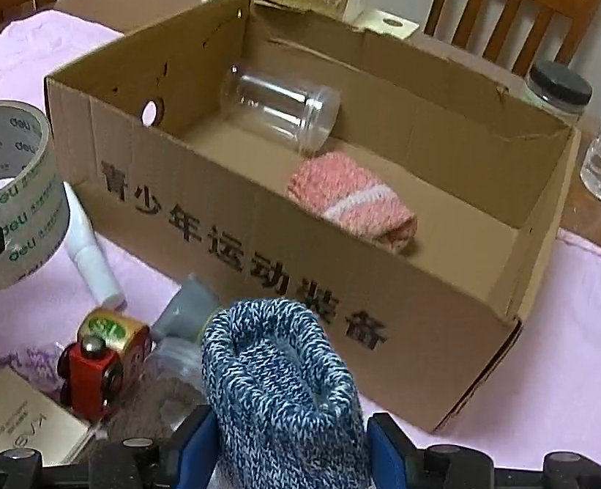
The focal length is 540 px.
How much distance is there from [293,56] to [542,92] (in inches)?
10.24

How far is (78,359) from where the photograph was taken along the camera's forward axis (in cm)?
23.3

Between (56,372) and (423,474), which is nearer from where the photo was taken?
(423,474)

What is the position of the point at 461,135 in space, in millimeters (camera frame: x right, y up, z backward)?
(125, 87, -410)

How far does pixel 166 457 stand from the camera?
0.10 meters

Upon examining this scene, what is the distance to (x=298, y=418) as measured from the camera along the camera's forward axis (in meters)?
0.12

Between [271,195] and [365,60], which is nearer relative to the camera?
[271,195]

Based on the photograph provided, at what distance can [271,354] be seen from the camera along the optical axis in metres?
0.14

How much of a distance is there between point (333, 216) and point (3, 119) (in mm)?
211

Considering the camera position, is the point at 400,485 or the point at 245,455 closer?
the point at 400,485

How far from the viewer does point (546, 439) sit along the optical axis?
0.29 m

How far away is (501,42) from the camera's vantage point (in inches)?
47.66

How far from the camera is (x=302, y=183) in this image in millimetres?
380

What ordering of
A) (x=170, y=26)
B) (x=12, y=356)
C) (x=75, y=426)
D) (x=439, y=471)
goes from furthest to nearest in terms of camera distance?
(x=170, y=26)
(x=12, y=356)
(x=75, y=426)
(x=439, y=471)

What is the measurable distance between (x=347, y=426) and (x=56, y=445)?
0.551 ft

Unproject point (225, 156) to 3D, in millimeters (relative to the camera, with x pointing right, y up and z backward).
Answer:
(-60, 70, -429)

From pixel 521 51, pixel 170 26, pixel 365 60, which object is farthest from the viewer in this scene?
pixel 521 51

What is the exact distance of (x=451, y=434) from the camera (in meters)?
0.28

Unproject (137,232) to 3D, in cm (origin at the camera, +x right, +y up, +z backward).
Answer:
(-9.9, 0.8, -32.4)

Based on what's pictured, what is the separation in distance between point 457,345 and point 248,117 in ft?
0.93

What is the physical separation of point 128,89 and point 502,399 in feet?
1.06

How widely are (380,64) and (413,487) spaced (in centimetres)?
37.5

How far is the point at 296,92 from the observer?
1.399 feet
